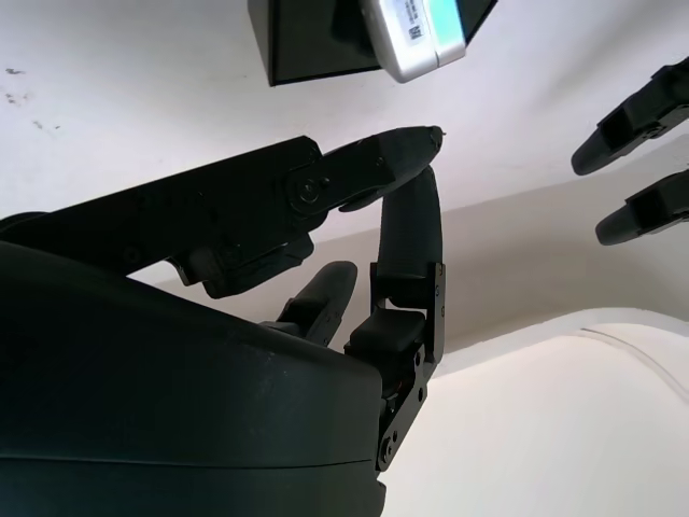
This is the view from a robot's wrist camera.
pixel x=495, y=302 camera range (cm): 90
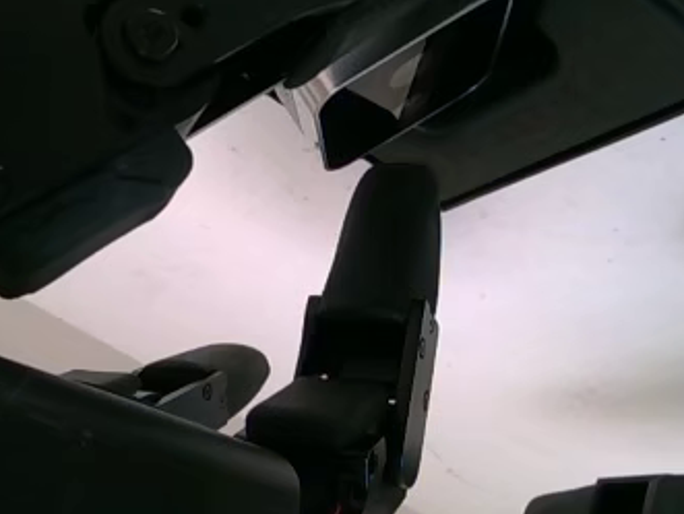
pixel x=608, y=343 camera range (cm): 33
